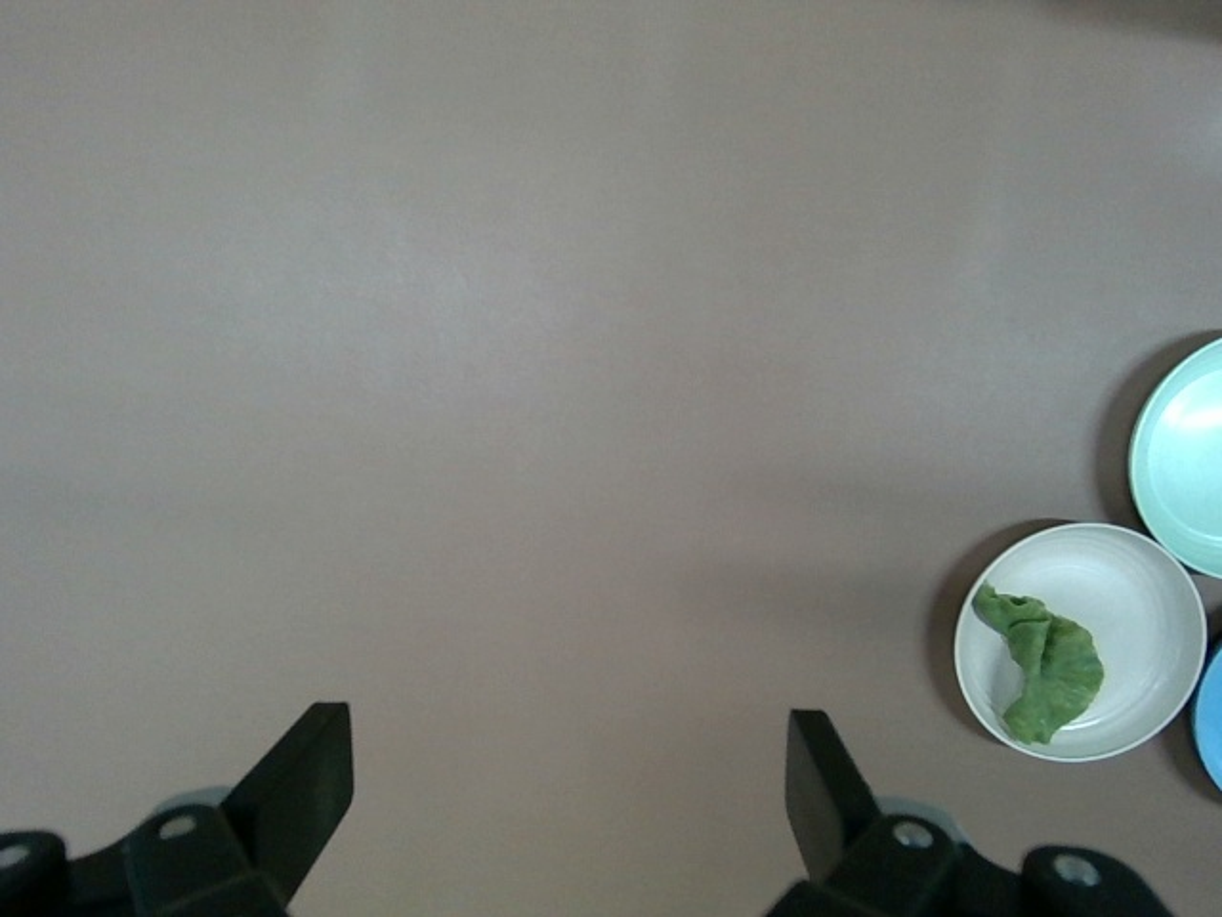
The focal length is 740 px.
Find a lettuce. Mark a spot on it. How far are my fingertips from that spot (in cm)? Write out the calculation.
Where the fingertips would meet: at (570, 746), depth ≈ 16.4 cm
Lettuce: at (1047, 663), depth ≈ 58.4 cm
Ahead = object depth - fingertip depth = 58.4 - 16.4 = 42.0 cm
Right of the fingertips ≈ 35.3 cm
Down from the fingertips ≈ 9.5 cm
Straight-line distance = √(ahead² + right² + down²) = √(42.0² + 35.3² + 9.5²) = 55.7 cm
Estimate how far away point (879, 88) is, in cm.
56.7
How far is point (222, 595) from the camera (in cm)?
62.8
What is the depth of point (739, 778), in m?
0.63
